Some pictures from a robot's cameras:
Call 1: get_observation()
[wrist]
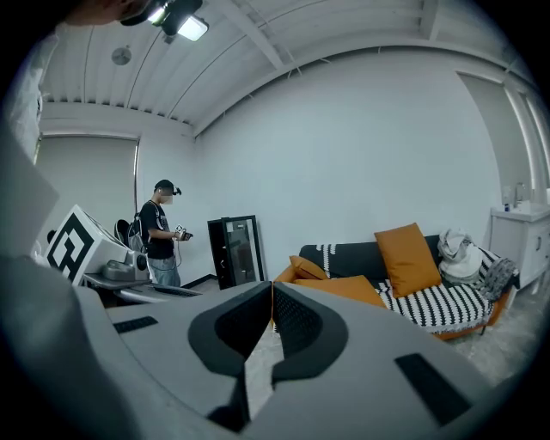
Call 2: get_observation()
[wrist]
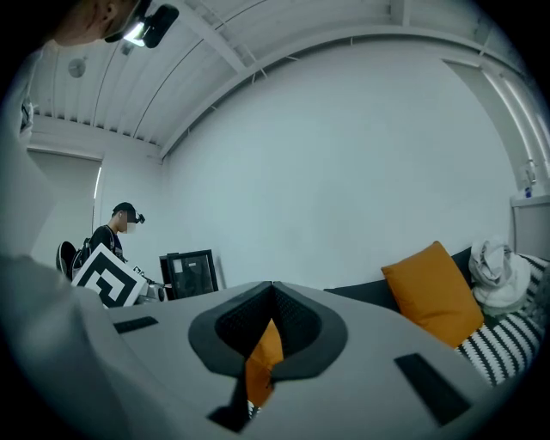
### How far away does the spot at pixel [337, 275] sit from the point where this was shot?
approx. 2.3 feet

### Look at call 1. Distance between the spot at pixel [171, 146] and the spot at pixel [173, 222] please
approx. 4.5 feet

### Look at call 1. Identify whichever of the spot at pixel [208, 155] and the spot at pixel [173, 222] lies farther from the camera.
the spot at pixel [208, 155]

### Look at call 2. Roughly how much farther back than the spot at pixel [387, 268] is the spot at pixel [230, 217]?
approx. 1.9 feet

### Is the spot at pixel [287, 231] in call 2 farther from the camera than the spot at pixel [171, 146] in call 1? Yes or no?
no

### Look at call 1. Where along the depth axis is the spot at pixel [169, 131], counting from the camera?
approx. 5.6 feet

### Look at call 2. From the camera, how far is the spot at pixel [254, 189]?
approx. 3.3 feet

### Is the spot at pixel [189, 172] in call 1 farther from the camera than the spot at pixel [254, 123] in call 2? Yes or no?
yes

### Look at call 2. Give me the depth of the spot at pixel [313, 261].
approx. 2.5 feet

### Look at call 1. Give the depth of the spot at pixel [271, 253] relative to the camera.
approx. 5.2 feet

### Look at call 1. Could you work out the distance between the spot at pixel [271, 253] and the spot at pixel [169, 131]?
approx. 8.9 feet

